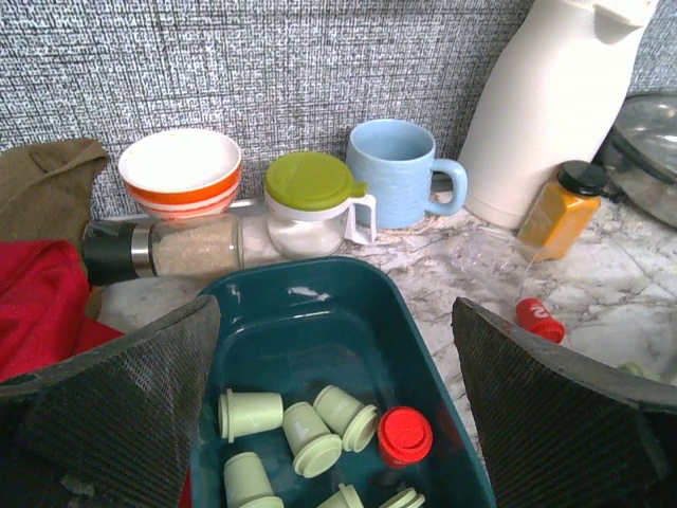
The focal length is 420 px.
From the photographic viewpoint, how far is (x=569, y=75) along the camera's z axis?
36.3 centimetres

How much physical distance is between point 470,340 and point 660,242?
0.506 m

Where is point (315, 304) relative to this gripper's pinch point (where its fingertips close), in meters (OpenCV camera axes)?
(-0.014, 0.026, 0.222)

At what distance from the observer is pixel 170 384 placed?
0.363 ft

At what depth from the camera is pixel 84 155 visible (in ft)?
1.296

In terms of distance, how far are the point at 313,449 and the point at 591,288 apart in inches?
13.49

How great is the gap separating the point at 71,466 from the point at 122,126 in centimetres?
43.2

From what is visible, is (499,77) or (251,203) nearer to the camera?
(499,77)

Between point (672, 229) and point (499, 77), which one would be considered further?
point (672, 229)

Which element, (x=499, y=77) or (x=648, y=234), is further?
(x=648, y=234)

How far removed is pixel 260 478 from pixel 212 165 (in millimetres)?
315

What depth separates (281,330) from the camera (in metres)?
0.362

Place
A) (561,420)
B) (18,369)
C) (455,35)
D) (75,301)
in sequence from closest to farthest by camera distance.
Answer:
(561,420) < (18,369) < (75,301) < (455,35)

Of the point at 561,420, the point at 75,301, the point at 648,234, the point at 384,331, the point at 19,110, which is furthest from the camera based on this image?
the point at 648,234

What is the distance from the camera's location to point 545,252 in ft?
1.452

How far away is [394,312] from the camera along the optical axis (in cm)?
32.6

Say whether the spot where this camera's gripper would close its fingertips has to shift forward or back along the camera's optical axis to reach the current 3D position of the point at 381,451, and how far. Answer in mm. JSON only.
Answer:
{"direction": "forward", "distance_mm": 130}

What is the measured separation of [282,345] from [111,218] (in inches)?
10.57

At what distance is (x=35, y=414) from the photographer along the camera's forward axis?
0.063 meters

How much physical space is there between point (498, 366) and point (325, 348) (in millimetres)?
259

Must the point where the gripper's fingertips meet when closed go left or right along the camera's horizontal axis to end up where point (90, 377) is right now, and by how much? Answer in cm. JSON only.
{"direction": "left", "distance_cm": 4.1}

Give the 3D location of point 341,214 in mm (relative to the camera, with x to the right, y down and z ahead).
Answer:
(3, -40, 401)

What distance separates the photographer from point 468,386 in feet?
0.434

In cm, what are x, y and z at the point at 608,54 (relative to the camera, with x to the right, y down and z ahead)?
(23.1, -17.1, 34.9)

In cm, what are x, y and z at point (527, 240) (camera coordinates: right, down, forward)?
(20.8, -1.6, 45.5)

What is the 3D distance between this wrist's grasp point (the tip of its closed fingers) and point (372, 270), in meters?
0.193

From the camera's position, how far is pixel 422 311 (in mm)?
397
